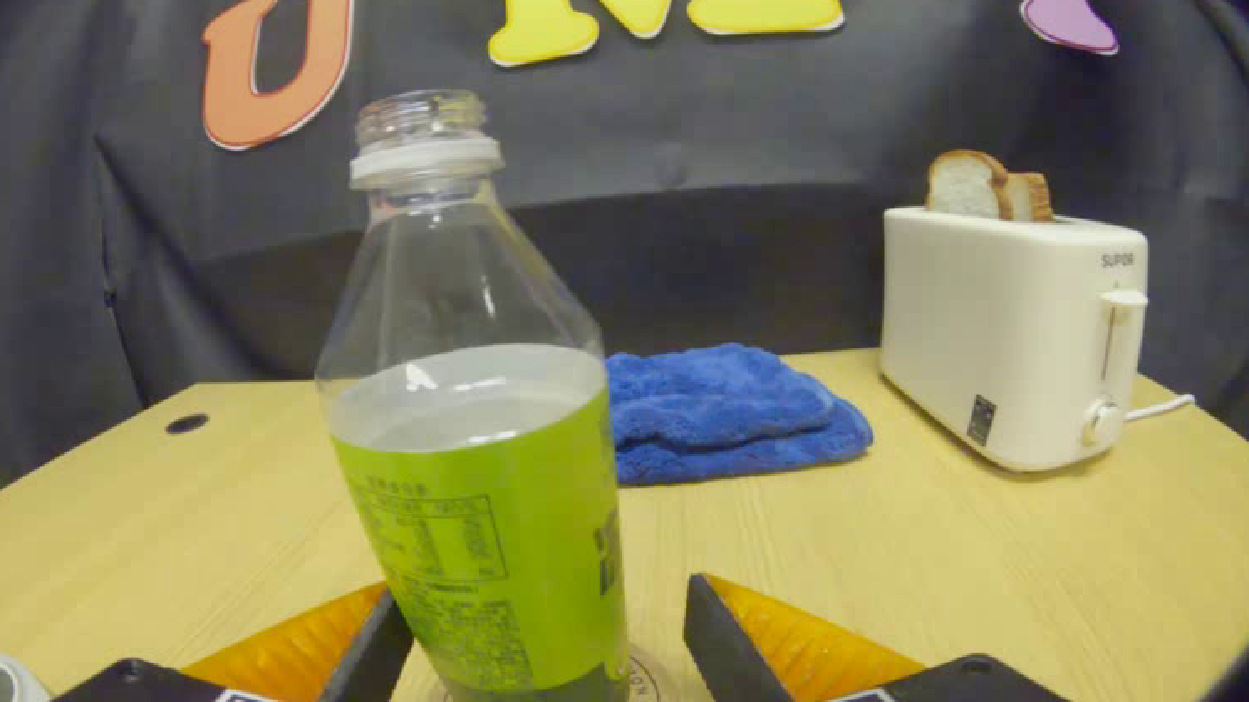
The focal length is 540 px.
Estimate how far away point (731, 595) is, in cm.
12.5
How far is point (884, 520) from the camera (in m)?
0.238
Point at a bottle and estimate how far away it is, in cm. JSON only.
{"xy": [460, 371], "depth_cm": 9.6}
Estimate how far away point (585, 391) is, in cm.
10.4
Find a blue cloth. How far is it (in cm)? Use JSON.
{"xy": [721, 412], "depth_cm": 33.4}
